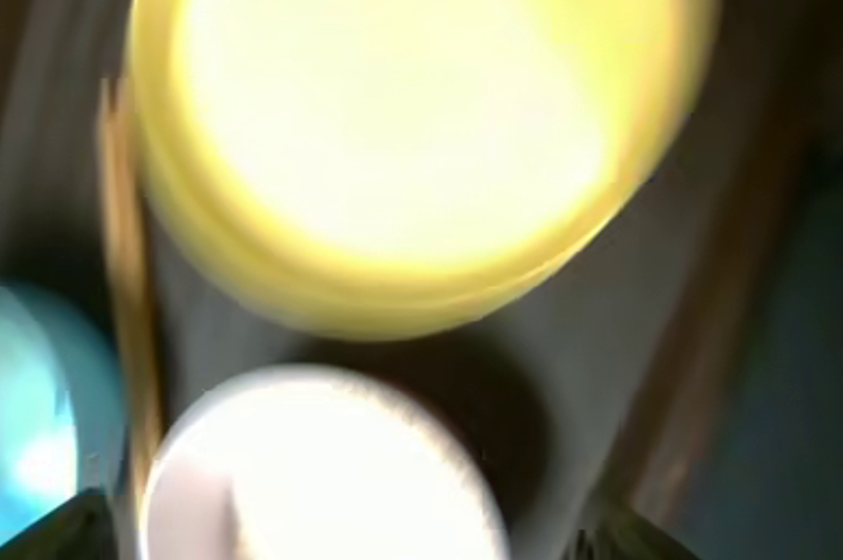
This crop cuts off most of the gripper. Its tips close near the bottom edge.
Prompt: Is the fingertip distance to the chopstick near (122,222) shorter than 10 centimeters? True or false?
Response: false

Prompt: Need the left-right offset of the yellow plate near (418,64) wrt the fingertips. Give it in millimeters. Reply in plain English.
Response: Measured sideways from the fingers, the position of the yellow plate near (418,64) is 26 millimeters to the right.

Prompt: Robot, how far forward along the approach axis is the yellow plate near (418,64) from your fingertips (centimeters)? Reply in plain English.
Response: The gripper's remaining advance to be level with the yellow plate near (418,64) is 17.5 centimeters.

